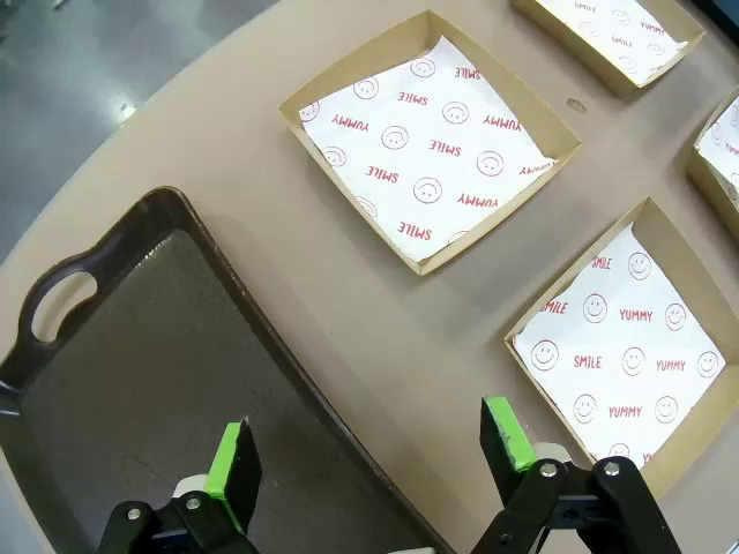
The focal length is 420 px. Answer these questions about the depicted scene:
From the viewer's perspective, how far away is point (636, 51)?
0.837 ft

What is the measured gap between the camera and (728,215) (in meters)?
0.214

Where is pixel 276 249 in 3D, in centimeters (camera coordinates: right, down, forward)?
(-5.9, -2.1, 26.1)

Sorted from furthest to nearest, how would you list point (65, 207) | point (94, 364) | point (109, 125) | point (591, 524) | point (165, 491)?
point (109, 125) → point (65, 207) → point (94, 364) → point (165, 491) → point (591, 524)

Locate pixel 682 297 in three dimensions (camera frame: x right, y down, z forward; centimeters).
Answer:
(21.0, 1.0, 22.4)

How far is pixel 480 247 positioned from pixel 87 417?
0.309 metres

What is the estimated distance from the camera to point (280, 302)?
255 mm

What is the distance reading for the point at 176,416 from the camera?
248 mm

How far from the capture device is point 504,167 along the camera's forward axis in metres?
0.252

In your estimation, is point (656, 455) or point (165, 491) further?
point (165, 491)

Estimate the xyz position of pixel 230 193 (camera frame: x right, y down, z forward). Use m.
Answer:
(-0.095, -0.061, 0.272)

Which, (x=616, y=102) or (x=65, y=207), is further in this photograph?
(x=65, y=207)

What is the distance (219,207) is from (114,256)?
8.9cm

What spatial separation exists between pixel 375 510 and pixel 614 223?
23.6cm

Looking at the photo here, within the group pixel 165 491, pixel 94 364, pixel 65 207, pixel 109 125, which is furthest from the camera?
pixel 109 125

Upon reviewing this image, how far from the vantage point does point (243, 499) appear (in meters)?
0.103

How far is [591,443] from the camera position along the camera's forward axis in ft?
0.718

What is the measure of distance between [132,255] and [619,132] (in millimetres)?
362

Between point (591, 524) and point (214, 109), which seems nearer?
point (591, 524)

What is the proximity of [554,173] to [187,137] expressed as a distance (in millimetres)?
260

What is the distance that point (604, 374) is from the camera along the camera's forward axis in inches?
8.86

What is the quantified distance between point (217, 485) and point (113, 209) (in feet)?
0.896

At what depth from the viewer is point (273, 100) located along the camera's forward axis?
281 mm
